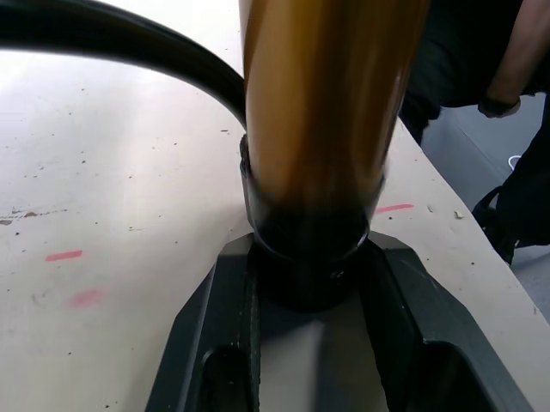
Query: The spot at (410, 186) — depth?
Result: 11.6 centimetres.
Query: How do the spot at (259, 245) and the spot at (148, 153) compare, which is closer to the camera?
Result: The spot at (259, 245).
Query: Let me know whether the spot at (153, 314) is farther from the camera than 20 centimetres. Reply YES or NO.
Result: NO.
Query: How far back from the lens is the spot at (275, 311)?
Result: 8.8 centimetres.
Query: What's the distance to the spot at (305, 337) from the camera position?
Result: 8.4 centimetres.
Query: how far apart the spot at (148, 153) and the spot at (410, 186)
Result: 9.8 centimetres.
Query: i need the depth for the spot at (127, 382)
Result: 7.8 centimetres.
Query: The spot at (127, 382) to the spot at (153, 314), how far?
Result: 1.6 centimetres.
